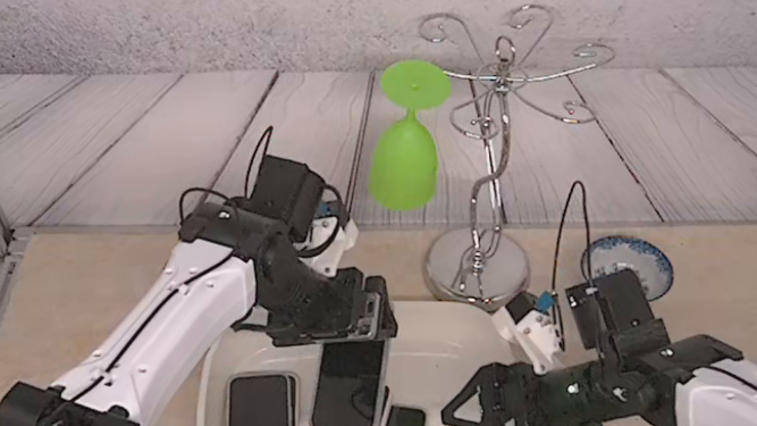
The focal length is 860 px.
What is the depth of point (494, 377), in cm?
78.8
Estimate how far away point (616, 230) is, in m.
1.246
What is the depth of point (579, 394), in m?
0.766
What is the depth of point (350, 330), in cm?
80.9
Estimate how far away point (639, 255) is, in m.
1.156
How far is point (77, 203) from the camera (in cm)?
124.1
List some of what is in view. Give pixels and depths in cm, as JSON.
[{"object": "mint green case phone", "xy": [263, 424], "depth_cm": 98.3}, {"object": "metal glass rack stand", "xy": [484, 266], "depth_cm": 117.4}, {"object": "green plastic wine glass", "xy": [402, 174], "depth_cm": 99.4}]
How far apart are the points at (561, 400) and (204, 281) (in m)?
0.348
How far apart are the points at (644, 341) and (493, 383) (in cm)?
14.1
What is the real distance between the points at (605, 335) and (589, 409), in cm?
7.1
